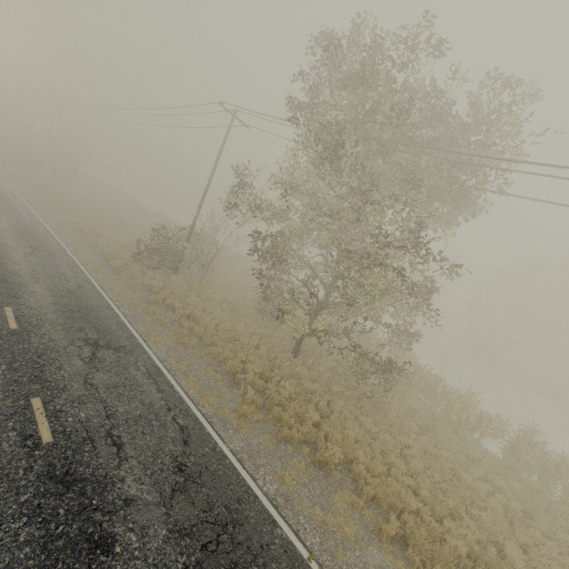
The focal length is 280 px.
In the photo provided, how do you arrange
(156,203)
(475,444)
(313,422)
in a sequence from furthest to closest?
(156,203) → (475,444) → (313,422)

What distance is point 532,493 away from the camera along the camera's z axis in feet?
38.1

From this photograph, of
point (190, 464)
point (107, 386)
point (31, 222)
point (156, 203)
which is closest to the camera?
point (190, 464)

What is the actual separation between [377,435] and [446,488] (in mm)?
2699

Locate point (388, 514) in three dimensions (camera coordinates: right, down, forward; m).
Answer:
(2.99, 6.65, 8.23)

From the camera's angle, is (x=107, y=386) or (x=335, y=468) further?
(x=335, y=468)

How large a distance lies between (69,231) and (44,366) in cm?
1766

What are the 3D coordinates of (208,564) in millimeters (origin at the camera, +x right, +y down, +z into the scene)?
(-1414, 5202, 5293)

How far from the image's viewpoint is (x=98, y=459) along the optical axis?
6305mm

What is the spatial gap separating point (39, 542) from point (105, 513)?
0.96 metres

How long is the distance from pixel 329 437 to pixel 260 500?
3992mm

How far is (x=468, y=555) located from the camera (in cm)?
816

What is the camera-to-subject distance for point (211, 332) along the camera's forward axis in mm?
14266

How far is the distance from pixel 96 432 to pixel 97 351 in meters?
3.57

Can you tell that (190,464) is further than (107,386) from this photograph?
No

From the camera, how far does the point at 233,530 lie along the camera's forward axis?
603 cm

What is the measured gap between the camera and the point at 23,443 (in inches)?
237

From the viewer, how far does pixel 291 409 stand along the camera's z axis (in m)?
10.4

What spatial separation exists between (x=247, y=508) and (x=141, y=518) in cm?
229

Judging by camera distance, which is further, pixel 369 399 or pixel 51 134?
pixel 51 134
